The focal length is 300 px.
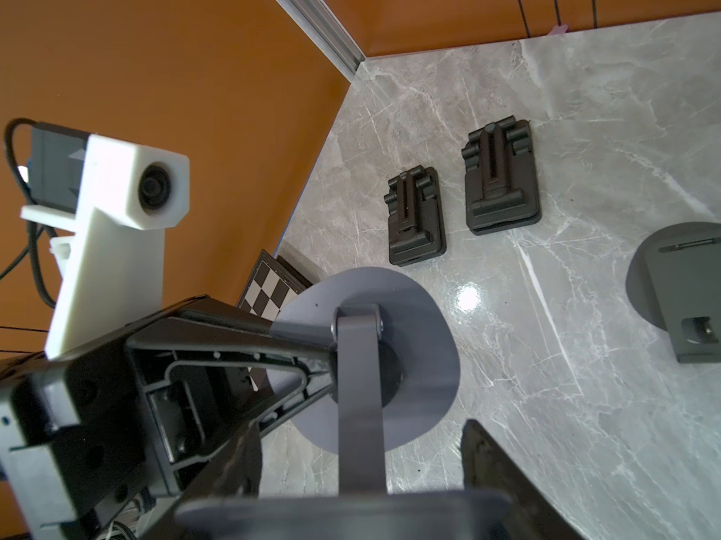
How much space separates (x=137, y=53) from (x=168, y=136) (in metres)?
0.105

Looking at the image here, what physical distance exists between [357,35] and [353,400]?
0.633 meters

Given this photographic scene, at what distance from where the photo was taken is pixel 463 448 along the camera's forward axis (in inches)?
3.80

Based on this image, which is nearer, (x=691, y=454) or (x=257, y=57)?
(x=691, y=454)

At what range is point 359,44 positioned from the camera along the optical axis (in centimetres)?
56.9

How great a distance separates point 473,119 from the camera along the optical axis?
0.382 metres

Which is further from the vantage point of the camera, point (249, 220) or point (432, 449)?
point (249, 220)

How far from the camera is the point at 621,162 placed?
0.271 metres

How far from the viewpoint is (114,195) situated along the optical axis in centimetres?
12.0

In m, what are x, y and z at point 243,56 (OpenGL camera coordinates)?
(-0.194, 0.332, -0.498)

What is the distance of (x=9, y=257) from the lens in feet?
1.354

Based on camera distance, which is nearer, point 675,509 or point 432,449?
point 675,509

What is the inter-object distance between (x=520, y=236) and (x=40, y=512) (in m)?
0.356

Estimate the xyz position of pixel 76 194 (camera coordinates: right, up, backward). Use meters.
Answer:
(-0.115, 0.029, -0.122)

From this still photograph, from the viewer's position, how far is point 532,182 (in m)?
0.299

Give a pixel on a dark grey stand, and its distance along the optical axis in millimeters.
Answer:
(715, 284), 203 millimeters

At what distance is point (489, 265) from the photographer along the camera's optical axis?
32.3 centimetres

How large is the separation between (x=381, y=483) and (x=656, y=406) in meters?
0.250
